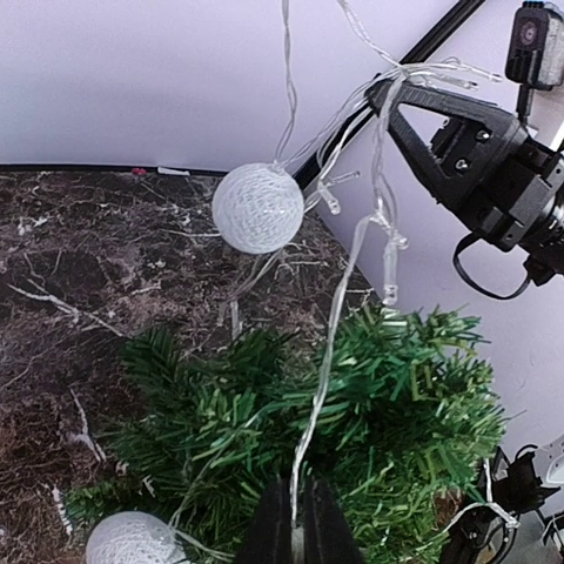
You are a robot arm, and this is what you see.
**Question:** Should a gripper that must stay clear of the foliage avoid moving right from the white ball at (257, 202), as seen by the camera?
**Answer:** yes

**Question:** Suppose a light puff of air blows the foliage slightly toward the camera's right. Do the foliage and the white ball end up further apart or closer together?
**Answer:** further apart

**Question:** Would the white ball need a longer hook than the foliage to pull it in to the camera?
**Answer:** yes

